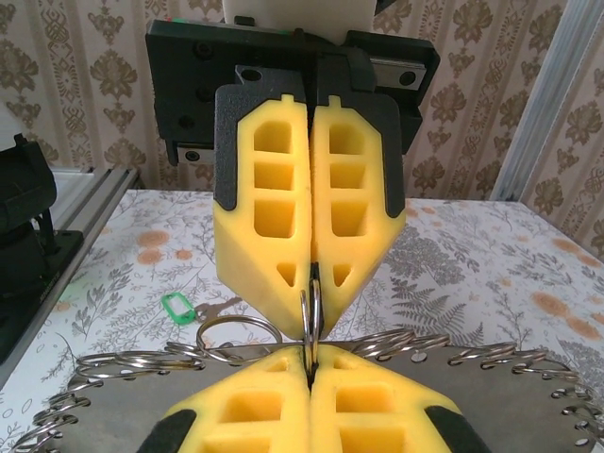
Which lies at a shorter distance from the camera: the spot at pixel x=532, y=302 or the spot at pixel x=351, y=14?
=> The spot at pixel x=351, y=14
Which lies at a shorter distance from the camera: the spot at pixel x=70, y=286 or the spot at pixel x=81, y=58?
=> The spot at pixel x=70, y=286
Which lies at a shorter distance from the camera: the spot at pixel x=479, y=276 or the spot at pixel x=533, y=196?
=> The spot at pixel x=479, y=276
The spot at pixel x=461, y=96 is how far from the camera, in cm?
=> 66.3 centimetres
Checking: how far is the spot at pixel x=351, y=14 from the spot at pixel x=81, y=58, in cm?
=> 57.4 centimetres
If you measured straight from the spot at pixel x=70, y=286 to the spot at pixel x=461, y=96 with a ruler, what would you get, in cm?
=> 66.9 centimetres
